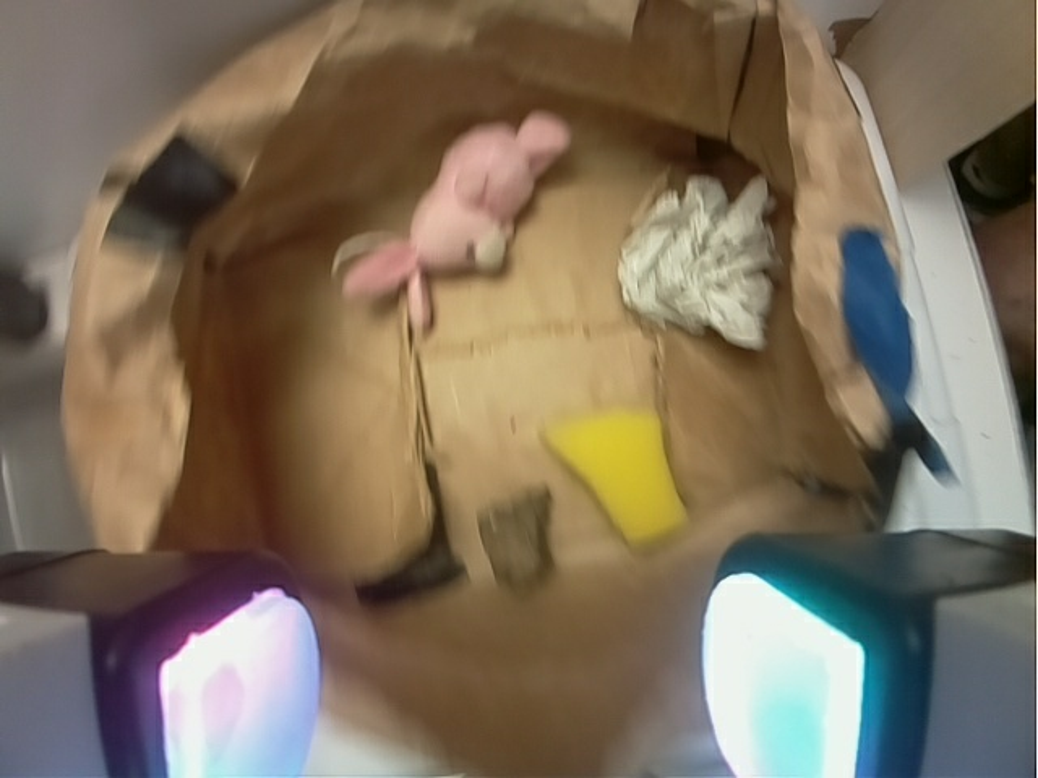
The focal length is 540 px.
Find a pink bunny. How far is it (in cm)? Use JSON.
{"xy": [463, 222], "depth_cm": 21.7}
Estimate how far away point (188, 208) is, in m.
0.15
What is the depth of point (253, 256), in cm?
24.8
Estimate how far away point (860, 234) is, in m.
0.14
